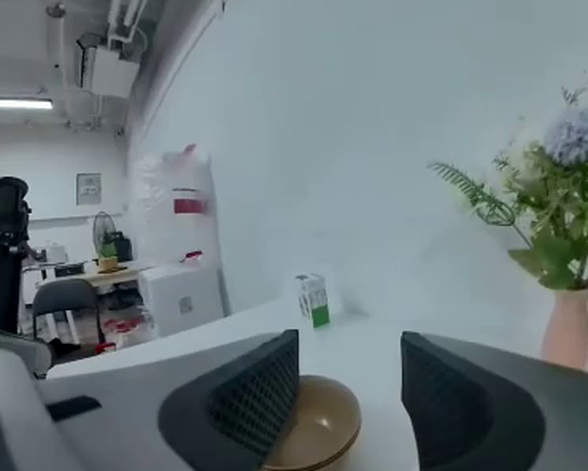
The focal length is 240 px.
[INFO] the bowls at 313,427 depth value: 20.6 cm.
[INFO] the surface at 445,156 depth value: 34.5 cm.
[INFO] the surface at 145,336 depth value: 123.8 cm.
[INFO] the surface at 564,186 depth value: 11.3 cm.
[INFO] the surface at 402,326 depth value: 42.0 cm.
